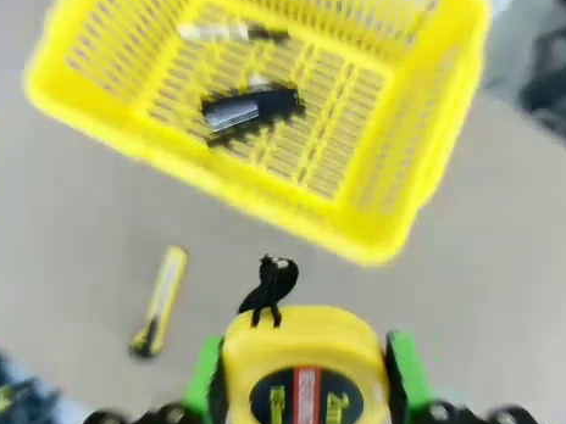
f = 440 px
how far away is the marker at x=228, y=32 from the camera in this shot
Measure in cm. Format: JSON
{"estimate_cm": 44.1}
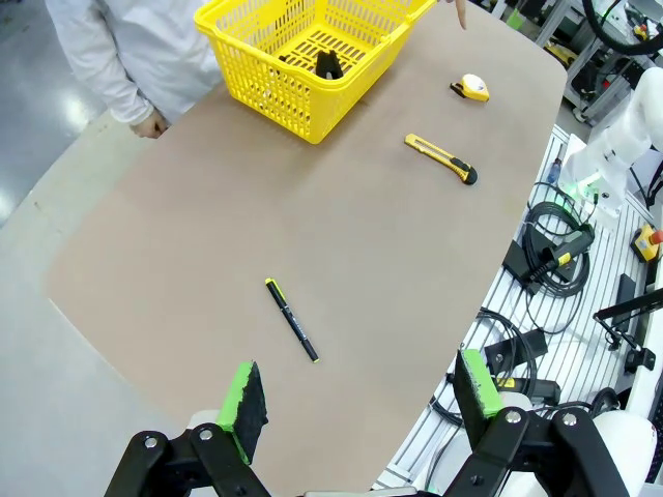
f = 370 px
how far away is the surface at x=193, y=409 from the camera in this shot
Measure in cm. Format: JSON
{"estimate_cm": 46.3}
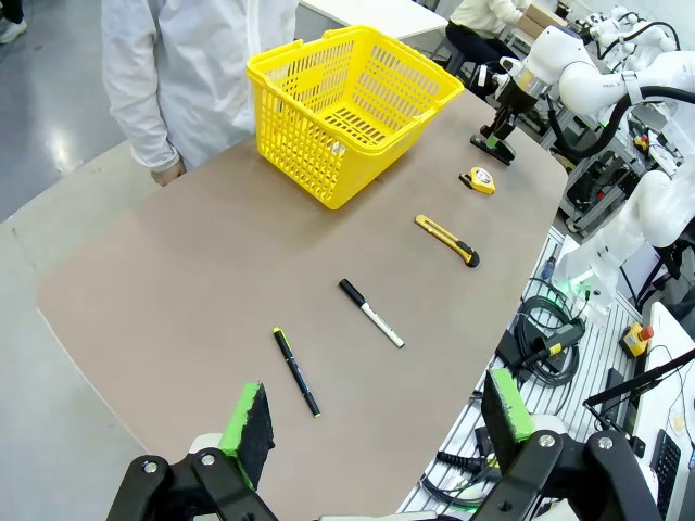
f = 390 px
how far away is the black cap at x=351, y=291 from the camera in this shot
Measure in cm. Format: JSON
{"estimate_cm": 60.1}
